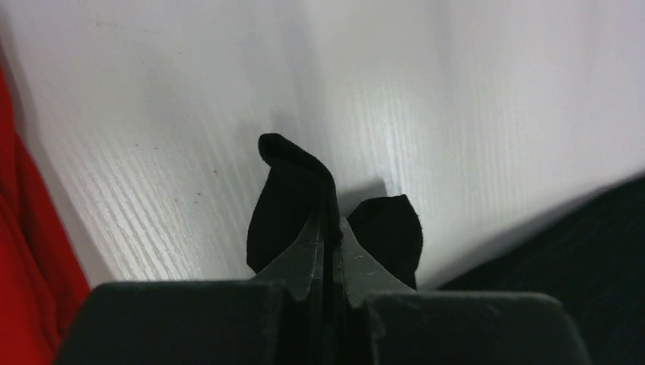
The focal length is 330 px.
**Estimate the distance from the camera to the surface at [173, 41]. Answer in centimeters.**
14.2 cm.

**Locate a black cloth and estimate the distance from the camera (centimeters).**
[285, 198], 16.7 cm

